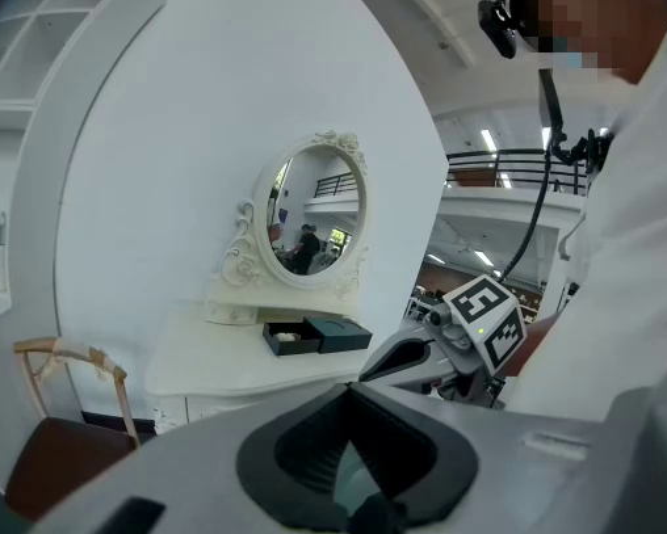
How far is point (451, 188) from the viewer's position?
3.22m

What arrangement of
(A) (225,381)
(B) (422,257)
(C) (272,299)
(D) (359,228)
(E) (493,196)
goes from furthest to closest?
(E) (493,196) → (B) (422,257) → (D) (359,228) → (C) (272,299) → (A) (225,381)

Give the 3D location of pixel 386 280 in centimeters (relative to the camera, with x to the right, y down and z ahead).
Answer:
(36.9, 8.8, 134.2)

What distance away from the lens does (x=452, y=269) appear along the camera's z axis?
5.42m

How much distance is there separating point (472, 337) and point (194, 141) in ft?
3.19

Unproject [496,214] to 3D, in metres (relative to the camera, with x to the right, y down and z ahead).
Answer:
(2.523, -0.891, 2.541)

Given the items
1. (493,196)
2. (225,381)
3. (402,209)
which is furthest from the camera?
(493,196)

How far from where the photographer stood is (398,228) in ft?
4.25

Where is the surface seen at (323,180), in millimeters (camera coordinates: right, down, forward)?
(-50, -437, 970)

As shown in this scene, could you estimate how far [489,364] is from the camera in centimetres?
15.5

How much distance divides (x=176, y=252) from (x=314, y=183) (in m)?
0.68

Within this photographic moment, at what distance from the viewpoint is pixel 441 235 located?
188.08 inches

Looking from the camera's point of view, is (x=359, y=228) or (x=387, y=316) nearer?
(x=359, y=228)

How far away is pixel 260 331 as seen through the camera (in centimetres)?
69.1

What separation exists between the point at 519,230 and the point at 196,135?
13.615 ft

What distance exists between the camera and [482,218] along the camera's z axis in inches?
111.37

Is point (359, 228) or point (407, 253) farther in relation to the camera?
point (407, 253)

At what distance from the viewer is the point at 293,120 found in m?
0.78

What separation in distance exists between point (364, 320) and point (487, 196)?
3015 mm

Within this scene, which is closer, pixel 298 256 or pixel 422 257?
pixel 298 256

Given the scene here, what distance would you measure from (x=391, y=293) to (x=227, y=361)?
1190mm

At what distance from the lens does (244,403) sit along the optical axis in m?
0.39

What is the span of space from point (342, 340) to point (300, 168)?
780mm
